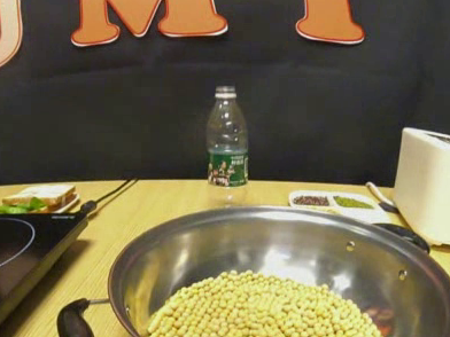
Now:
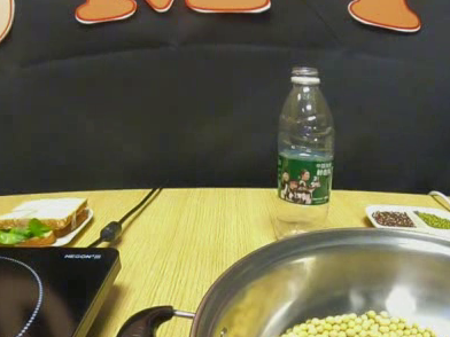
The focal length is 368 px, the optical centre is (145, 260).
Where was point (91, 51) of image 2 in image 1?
[84, 68]
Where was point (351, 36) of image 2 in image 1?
[297, 50]
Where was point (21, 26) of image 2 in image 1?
[27, 45]
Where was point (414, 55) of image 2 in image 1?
[355, 64]
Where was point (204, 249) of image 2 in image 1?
[152, 220]
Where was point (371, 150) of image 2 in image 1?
[314, 148]
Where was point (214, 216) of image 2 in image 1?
[168, 199]
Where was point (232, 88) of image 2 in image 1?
[196, 99]
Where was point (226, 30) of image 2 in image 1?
[192, 50]
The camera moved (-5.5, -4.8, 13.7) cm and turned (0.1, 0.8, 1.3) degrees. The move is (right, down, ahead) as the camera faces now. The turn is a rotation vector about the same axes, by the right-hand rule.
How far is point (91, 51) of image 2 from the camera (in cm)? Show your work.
In image 1: (84, 68)
Lens distortion: too large to triangulate
Depth by eye: about 51.7 cm
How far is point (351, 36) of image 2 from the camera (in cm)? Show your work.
In image 1: (297, 50)
Lens distortion: too large to triangulate
Depth by eye: about 40.0 cm
